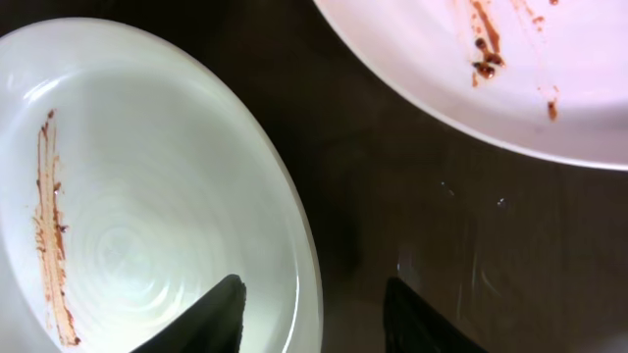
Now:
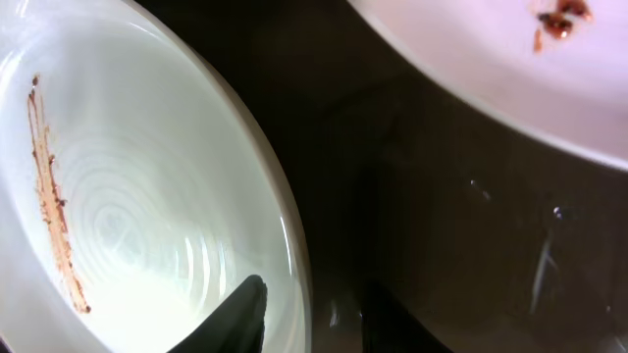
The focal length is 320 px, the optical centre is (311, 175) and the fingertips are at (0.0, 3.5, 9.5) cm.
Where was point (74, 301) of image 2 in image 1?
[60, 333]
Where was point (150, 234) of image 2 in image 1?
[158, 252]
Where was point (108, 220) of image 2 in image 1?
[113, 241]
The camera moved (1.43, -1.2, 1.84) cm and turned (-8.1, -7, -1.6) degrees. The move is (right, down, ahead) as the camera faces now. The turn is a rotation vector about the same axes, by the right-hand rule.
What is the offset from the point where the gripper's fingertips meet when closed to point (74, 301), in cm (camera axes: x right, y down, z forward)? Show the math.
In image 1: (60, 333)
Lens distortion: small
Corrected for the turn = (60, 333) rotated by (8.1, 7, 1.6) degrees = (126, 265)
Shift in x = 126 - 74 = 52 px
Pixels from centre = 126 - 311 = -185 px
Depth = (focal length · move right - pixels from centre · move ahead) / shift = (320 · 1.43 - (-185) · 1.84) / 52 = (457.6 - (-340.4)) / 52 = 798 / 52 = 15.3 cm
Right of the camera ≈ -11.5 cm
Down from the camera ≈ 6.1 cm
From the fingertips = (right, down, depth) - fingertips = (-11.5, 6.1, 15.3) - (0.0, 3.5, 9.5) = (-11.5, 2.6, 5.8) cm
Is that point where the fingertips would close? no
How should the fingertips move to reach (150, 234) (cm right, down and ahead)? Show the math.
In image 1: (158, 252)
Lens distortion: small
Corrected for the turn = (158, 252) rotated by (8.1, 7, 1.6) degrees = (205, 199)
Shift in x = 205 - 150 = 55 px
Pixels from centre = 205 - 311 = -106 px
Depth = (focal length · move right - pixels from centre · move ahead) / shift = (320 · 1.43 - (-106) · 1.84) / 55 = (457.6 - (-195.04)) / 55 = 652.64 / 55 = 11.9 cm
Right of the camera = (x - centre x) · depth / focal length = (150 - 311) · 11.9 / 320 = -6.0 cm
Down from the camera = (y - centre y) · depth / focal length = (234 - 175) · 11.9 / 320 = 2.2 cm
From the fingertips = (right, down, depth) - fingertips = (-6.0, 2.2, 11.9) - (0.0, 3.5, 9.5) = (-6.0, -1.3, 2.4) cm
Is that point where the fingertips would close? no
